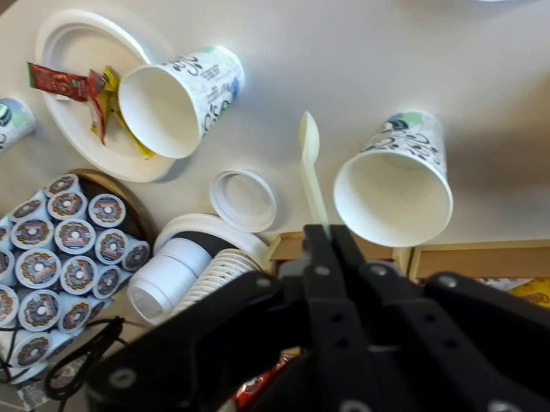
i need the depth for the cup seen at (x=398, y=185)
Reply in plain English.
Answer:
The cup seen at (x=398, y=185) sits 411 mm from the camera.
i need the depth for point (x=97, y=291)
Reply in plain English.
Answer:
Point (x=97, y=291) sits 570 mm from the camera.
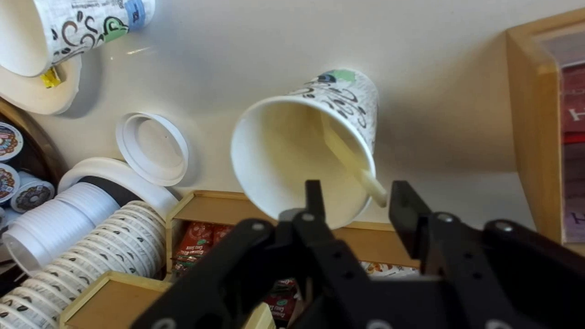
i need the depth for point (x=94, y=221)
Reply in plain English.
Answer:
Point (x=94, y=221) sits 420 mm from the camera.
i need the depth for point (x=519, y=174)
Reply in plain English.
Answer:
Point (x=519, y=174) sits 257 mm from the camera.
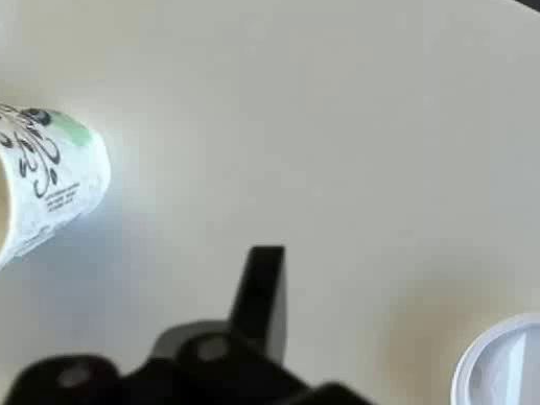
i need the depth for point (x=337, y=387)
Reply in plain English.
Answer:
Point (x=337, y=387) sits 99 mm from the camera.
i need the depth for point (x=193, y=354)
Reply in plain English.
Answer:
Point (x=193, y=354) sits 115 mm from the camera.
